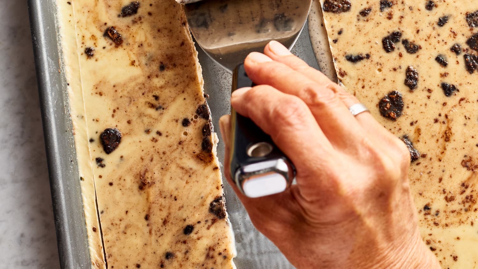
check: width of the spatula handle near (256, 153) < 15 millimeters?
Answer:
no
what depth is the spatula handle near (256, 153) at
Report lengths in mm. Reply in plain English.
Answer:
Measured from the camera, the spatula handle near (256, 153) is 356 millimeters away.
